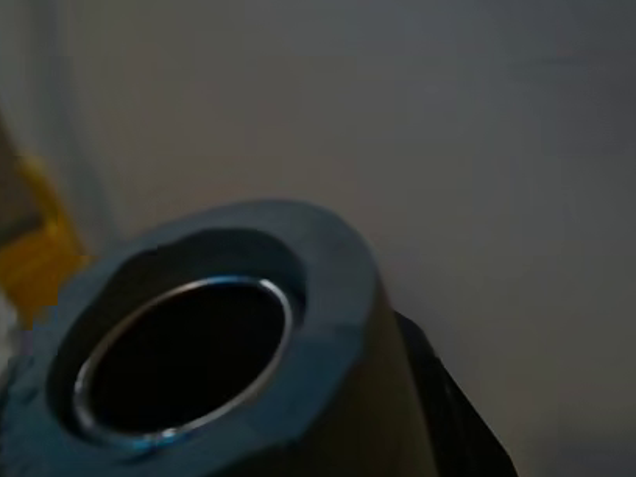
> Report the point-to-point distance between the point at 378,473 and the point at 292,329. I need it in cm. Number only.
1.8
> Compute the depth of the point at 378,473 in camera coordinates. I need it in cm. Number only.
6.7
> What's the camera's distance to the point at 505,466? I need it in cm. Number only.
7.7
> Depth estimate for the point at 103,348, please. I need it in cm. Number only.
6.4
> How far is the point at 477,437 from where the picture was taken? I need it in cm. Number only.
7.5
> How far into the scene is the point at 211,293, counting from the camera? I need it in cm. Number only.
6.7
